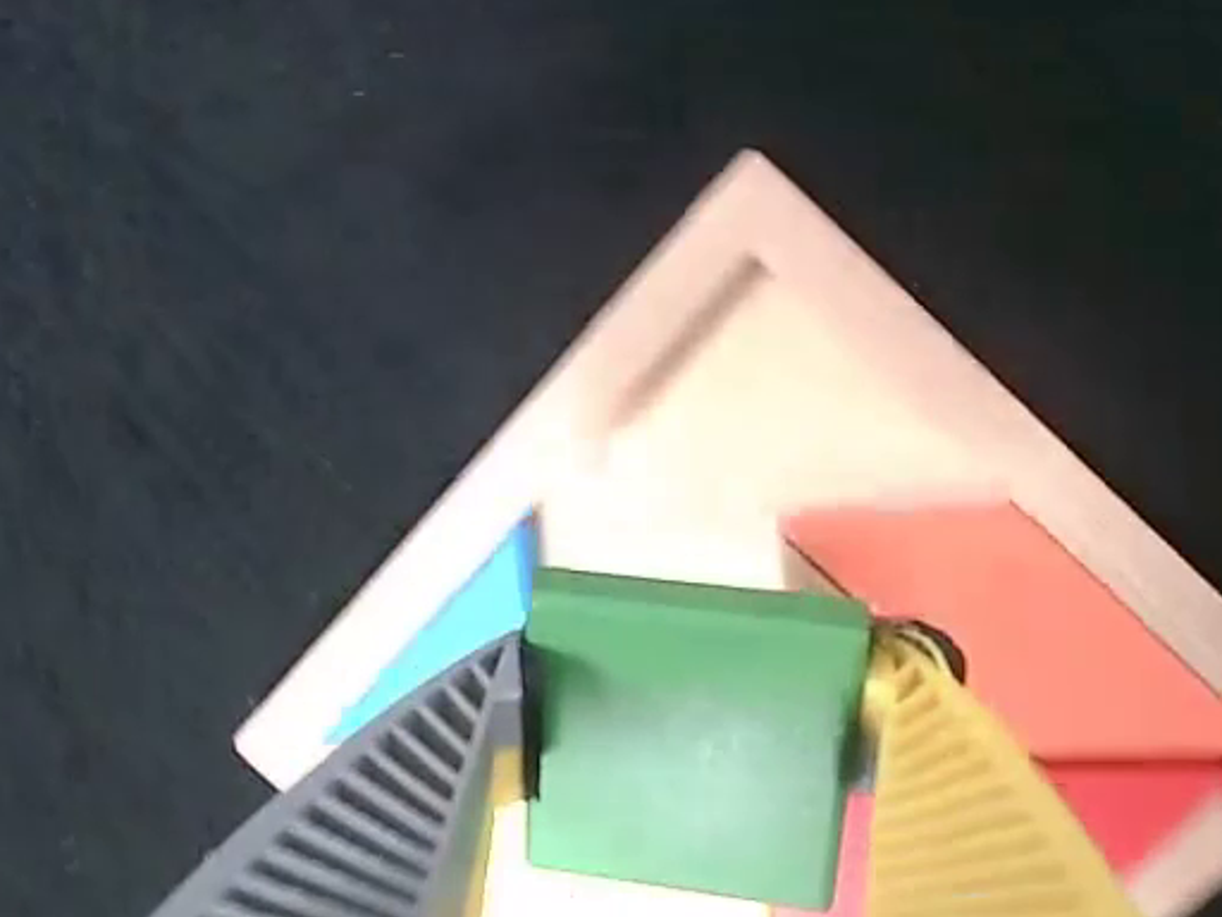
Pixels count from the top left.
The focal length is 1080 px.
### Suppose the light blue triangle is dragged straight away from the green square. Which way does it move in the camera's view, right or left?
left

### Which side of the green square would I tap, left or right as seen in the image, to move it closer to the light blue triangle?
right

